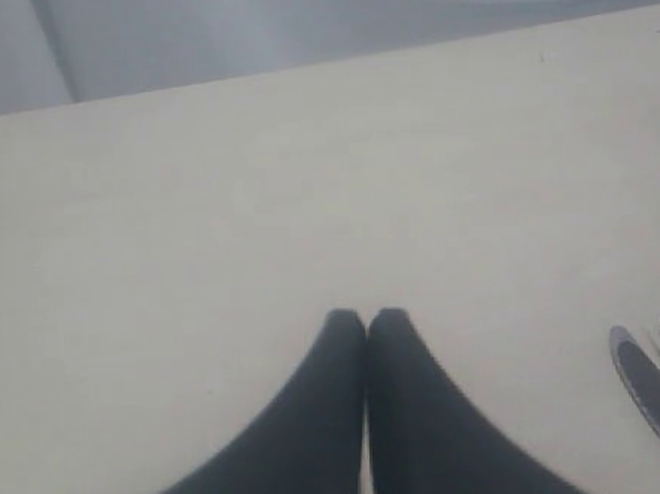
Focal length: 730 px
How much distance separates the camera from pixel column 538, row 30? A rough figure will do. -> It's 26 in away.
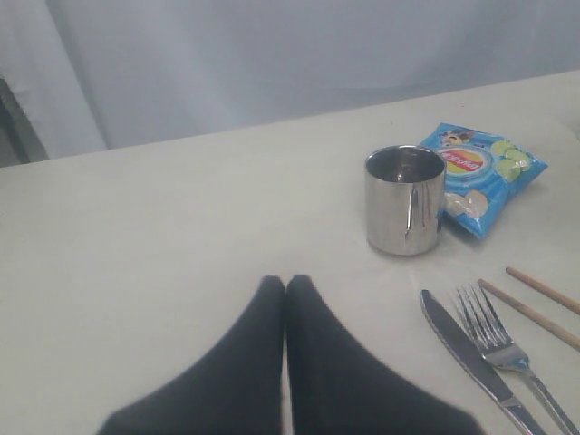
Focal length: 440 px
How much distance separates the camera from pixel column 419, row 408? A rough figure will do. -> It's 2 in away.
